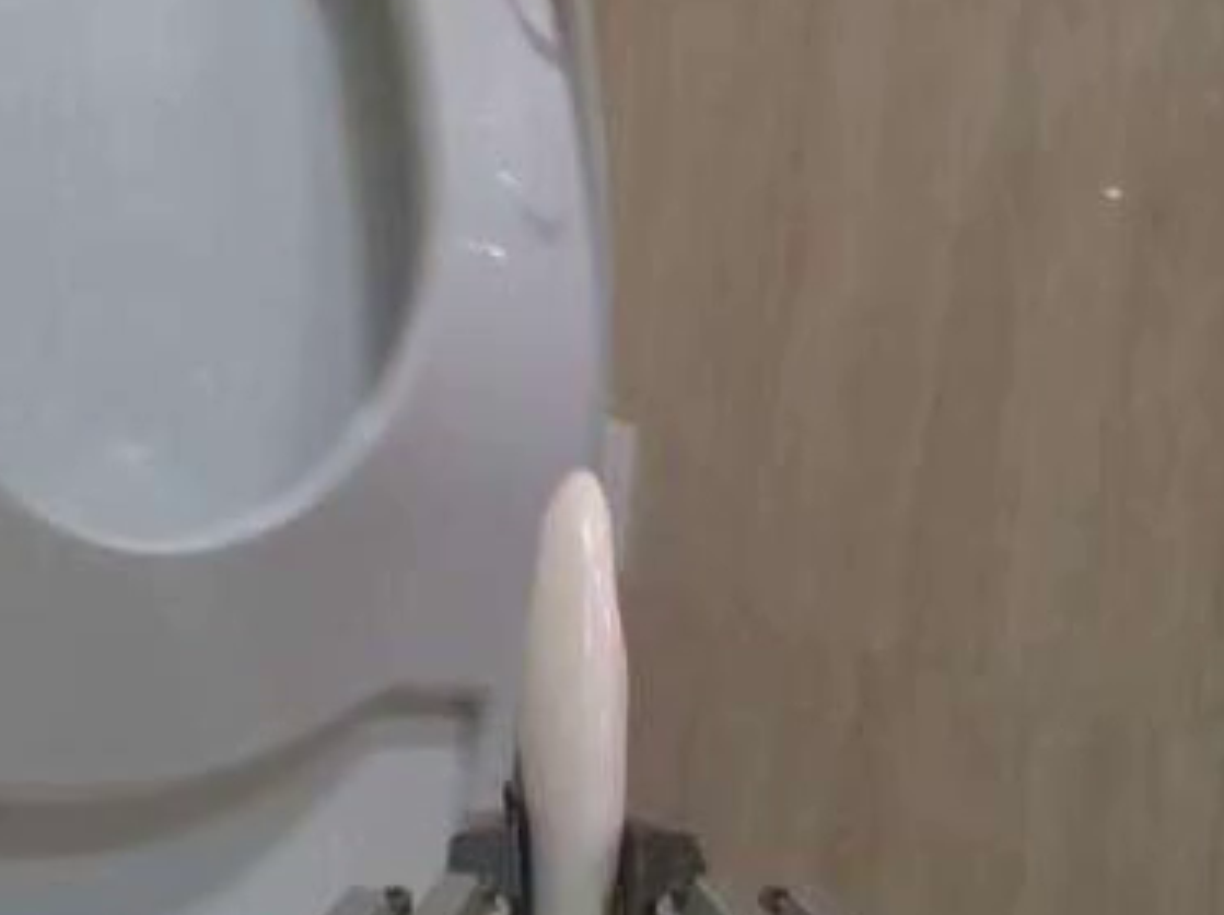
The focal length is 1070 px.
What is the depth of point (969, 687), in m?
0.614
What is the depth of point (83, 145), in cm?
37.5
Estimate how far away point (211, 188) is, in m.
0.403
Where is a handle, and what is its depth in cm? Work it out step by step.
Position in the image: (572, 667)
Endpoints: (516, 728), (628, 728)
Size in pixels = 628 - 516 = 112 px
Physical size: about 2.2 cm
Distance from the camera = focal length * physical size / size in pixels = 1070 * 2.2 / 112 = 21.0 cm
